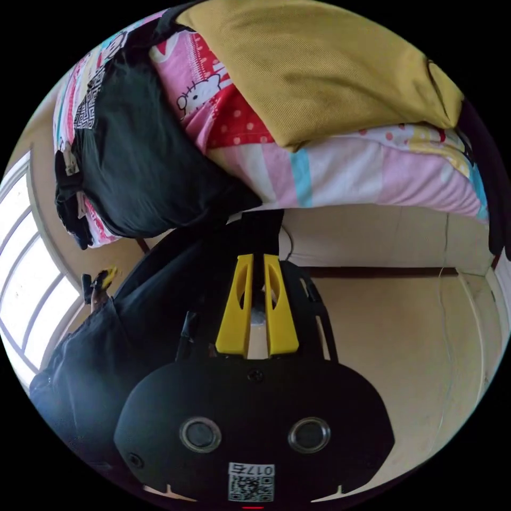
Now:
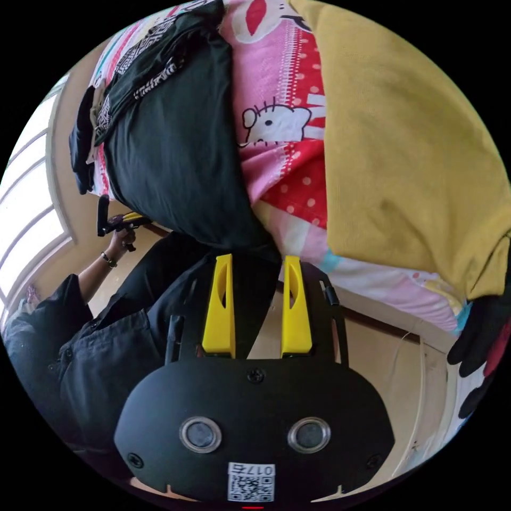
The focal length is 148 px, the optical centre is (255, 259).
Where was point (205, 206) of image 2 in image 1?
[172, 179]
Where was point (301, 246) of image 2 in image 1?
[265, 169]
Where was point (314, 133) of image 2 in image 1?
[227, 83]
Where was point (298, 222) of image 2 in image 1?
[250, 148]
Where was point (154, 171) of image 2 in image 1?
[130, 182]
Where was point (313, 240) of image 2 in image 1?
[271, 157]
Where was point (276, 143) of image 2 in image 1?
[203, 103]
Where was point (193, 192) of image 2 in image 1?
[160, 174]
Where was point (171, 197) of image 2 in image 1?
[148, 193]
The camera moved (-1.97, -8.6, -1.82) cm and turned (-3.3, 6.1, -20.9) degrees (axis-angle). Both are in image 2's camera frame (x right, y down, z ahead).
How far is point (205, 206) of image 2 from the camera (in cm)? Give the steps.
In image 1: (172, 179)
Lens distortion: too large to triangulate
Depth by eye ≈ 16.0 cm
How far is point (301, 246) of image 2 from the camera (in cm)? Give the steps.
In image 1: (265, 169)
Lens distortion: too large to triangulate
Depth by eye ≈ 16.5 cm
